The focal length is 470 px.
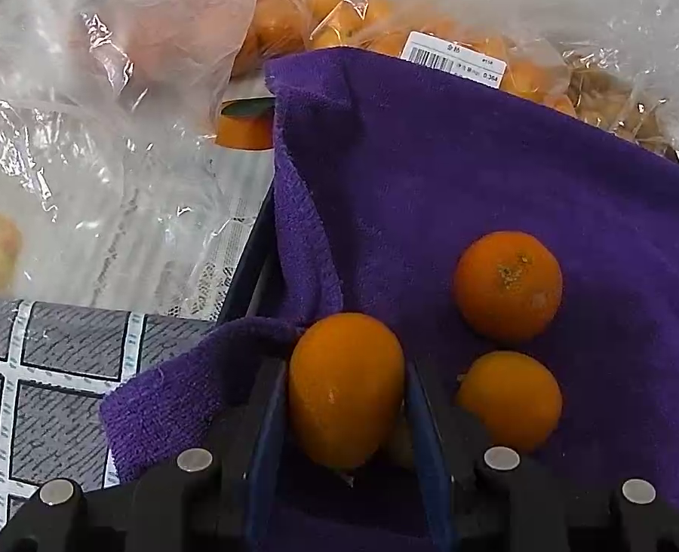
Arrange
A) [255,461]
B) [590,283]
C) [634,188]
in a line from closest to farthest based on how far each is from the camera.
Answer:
[255,461], [590,283], [634,188]

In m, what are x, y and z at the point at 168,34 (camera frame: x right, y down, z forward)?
(-0.076, -0.106, 0.175)

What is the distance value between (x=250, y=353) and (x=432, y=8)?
0.744ft

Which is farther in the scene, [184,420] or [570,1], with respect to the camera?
[570,1]

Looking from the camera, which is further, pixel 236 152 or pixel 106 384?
pixel 236 152

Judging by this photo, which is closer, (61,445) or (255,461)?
(255,461)

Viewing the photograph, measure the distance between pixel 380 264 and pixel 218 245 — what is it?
6.3 centimetres

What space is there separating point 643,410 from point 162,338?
0.191 m

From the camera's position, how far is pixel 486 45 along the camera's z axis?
0.774 feet

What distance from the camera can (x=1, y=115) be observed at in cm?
15.0

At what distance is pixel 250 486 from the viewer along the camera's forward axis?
73mm

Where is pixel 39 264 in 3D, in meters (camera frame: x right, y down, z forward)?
(-0.118, -0.003, 0.155)

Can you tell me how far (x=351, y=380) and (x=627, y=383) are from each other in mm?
134

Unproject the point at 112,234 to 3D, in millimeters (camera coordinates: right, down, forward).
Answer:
(-90, -16, 168)

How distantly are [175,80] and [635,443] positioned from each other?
23.9 cm

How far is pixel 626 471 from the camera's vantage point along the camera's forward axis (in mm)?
143

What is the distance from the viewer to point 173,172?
0.176m

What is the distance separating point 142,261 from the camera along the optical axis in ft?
0.546

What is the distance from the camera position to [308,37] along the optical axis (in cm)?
24.0

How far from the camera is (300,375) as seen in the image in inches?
4.30

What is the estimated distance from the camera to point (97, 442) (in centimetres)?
12.5

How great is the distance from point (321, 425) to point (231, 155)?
0.465 feet

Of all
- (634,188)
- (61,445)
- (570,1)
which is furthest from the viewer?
(570,1)
